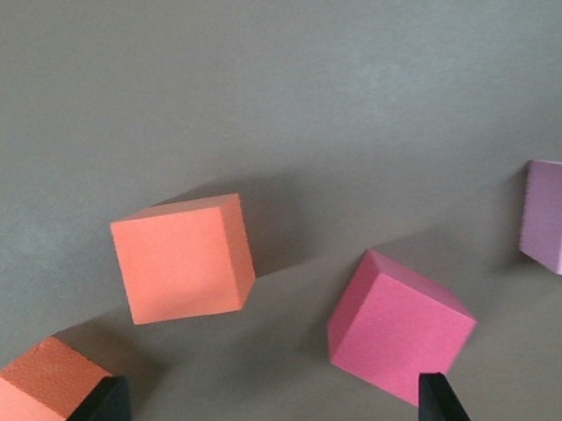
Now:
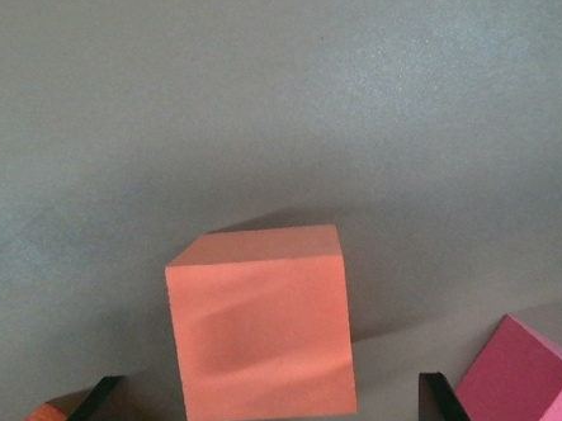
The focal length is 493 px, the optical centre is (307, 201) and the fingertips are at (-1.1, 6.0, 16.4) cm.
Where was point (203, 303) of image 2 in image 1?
[137, 246]
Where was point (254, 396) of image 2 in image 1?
[173, 302]
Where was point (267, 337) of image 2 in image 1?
[178, 265]
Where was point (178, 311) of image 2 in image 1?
[121, 251]
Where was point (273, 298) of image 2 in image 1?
[181, 239]
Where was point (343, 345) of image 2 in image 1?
[227, 265]
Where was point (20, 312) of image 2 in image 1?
[29, 272]
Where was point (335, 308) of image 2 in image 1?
[220, 242]
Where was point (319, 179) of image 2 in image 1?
[224, 163]
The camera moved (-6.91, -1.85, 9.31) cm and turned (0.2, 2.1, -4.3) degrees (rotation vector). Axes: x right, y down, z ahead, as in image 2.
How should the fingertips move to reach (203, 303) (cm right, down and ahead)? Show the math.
Same point in image 1: (137, 246)
Lens distortion: small
With the camera's turn undone = (137, 246) rotated by (-0.2, -2.1, 4.3) degrees = (113, 235)
Disparity in x = 113 - 203 = -90 px
Pixels from centre = 113 - 307 = -194 px
Depth = (focal length * move right - pixels from centre * move ahead) / disparity = (493 * (-6.91) - (-194) * 9.31) / (-90) = (-3406.63 - (-1806.14)) / (-90) = -1600.49 / (-90) = 17.8 cm
Right of the camera = (x - centre x) * depth / focal length = (203 - 307) * 17.8 / 493 = -3.8 cm
Down from the camera = (y - centre y) * depth / focal length = (303 - 201) * 17.8 / 493 = 3.7 cm
Offset = (right, down, depth) - fingertips = (-3.8, 3.7, 17.8) - (-1.1, 6.0, 16.4) = (-2.7, -2.3, 1.4) cm
Between the fingers? no
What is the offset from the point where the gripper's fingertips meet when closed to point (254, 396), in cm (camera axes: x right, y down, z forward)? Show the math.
Same point in image 1: (173, 302)
Lens distortion: small
With the camera's turn undone = (173, 302) rotated by (-0.2, -2.1, 4.3) degrees = (146, 294)
Disparity in x = 146 - 254 = -108 px
Pixels from centre = 146 - 307 = -161 px
Depth = (focal length * move right - pixels from centre * move ahead) / disparity = (493 * (-6.91) - (-161) * 9.31) / (-108) = (-3406.63 - (-1498.91)) / (-108) = -1907.72 / (-108) = 17.7 cm
Right of the camera = (x - centre x) * depth / focal length = (254 - 307) * 17.7 / 493 = -1.9 cm
Down from the camera = (y - centre y) * depth / focal length = (396 - 201) * 17.7 / 493 = 7.0 cm
Offset = (right, down, depth) - fingertips = (-1.9, 7.0, 17.7) - (-1.1, 6.0, 16.4) = (-0.8, 1.0, 1.3) cm
Between the fingers? maybe
